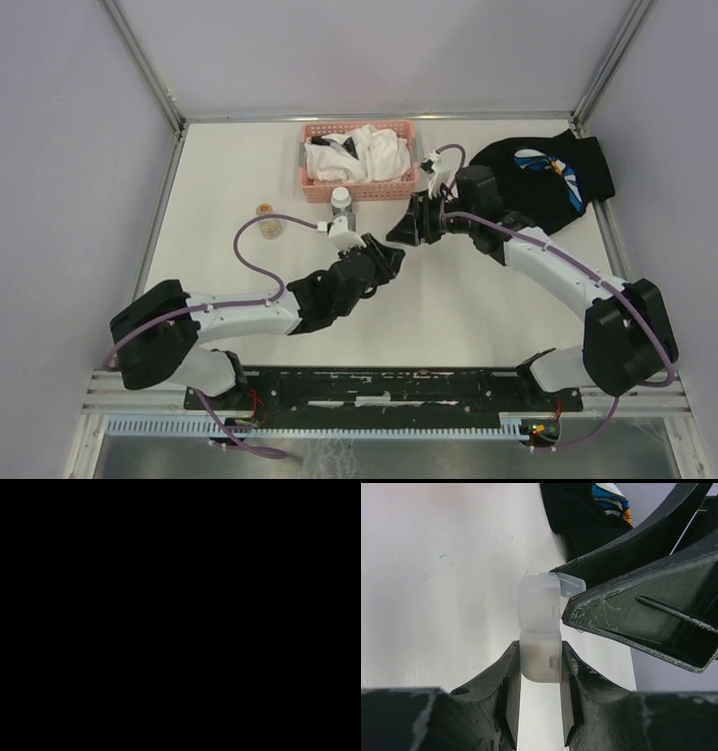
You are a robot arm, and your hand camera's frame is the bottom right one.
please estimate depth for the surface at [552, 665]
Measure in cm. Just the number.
11.7
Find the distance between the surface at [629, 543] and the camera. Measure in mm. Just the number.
142
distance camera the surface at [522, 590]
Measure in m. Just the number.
0.113
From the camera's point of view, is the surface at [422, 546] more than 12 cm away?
yep
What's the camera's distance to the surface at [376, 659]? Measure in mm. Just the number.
203
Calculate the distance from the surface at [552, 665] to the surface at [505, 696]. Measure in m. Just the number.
0.046
